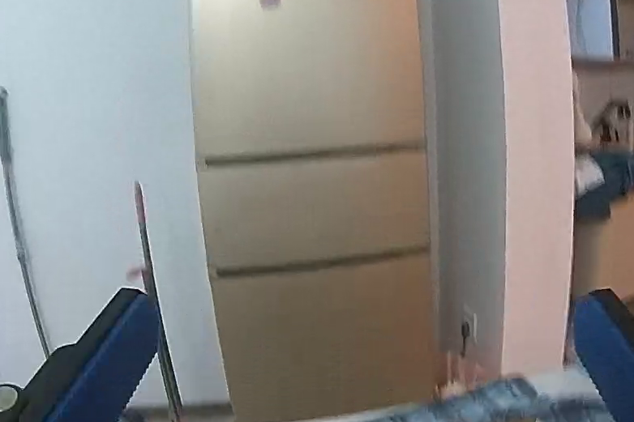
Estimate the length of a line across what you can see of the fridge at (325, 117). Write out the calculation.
True span ≈ 51.4 cm
Endpoints: (195, 124), (423, 112)
Span in pixels = √((423 − 195)² + (124 − 112)²) = 228 px
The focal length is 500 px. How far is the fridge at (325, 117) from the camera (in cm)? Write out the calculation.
Depth = focal length × true span / span in pixels = 500 × 51.4 / 228 = 112.7 cm
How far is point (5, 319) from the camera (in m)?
1.34
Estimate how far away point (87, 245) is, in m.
1.42
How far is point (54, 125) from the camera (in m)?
1.37
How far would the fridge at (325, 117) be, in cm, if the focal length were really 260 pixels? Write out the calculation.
Depth = focal length × true span / span in pixels = 260 × 51.4 / 228 = 58.6 cm
